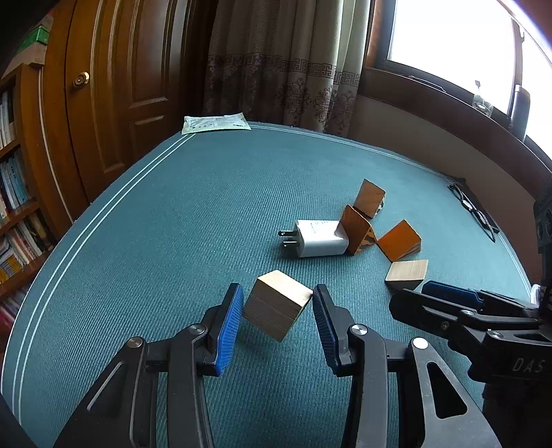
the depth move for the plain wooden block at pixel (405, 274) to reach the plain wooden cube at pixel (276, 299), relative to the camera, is closer
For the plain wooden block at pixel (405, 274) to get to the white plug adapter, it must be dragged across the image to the left.
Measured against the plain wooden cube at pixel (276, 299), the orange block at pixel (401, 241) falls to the right in the image.
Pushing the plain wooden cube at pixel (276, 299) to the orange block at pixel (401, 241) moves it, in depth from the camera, farther
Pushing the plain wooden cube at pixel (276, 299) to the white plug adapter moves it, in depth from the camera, farther
